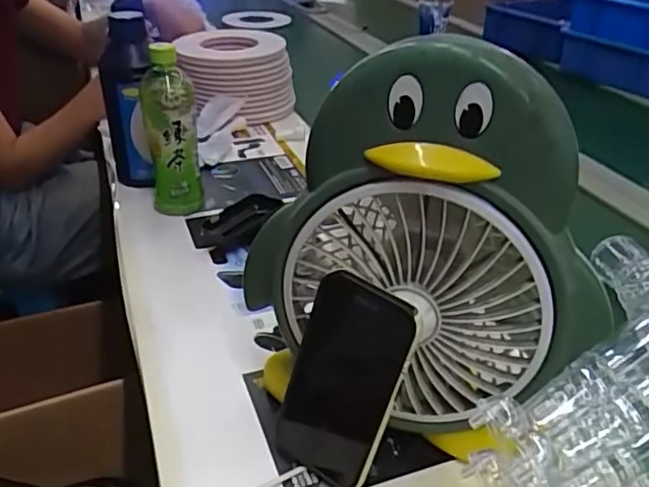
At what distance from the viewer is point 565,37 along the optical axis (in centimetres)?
124.8

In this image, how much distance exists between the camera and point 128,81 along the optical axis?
0.78 meters

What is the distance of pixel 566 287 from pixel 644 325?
0.171 feet

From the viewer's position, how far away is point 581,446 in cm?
34.2

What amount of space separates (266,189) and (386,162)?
47.2 cm

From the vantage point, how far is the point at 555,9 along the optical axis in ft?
4.70

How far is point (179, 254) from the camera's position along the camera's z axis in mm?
720

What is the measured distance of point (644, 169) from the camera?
126.6cm

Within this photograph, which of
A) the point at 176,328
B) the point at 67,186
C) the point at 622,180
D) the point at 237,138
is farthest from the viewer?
the point at 67,186

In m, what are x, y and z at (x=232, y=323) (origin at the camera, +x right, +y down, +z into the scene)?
(-0.094, 0.081, 0.609)

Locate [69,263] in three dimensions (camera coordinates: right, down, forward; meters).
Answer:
(-0.495, 0.039, 1.167)

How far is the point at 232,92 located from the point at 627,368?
0.85 meters

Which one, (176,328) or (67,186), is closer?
(176,328)

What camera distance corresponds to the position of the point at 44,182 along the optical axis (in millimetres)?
1074

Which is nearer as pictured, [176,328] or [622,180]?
[176,328]

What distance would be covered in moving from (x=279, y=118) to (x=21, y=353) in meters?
0.66

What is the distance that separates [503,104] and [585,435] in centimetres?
19.3

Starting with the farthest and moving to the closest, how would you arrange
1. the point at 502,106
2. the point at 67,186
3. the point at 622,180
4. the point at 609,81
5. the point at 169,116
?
the point at 609,81
the point at 67,186
the point at 622,180
the point at 169,116
the point at 502,106

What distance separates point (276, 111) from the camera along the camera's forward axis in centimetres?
107.1

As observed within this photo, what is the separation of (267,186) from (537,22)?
797 millimetres

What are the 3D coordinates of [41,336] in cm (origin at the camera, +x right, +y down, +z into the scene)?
(-54.5, 17.9, 115.5)

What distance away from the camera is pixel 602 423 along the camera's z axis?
342 millimetres

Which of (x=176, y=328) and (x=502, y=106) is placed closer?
(x=502, y=106)
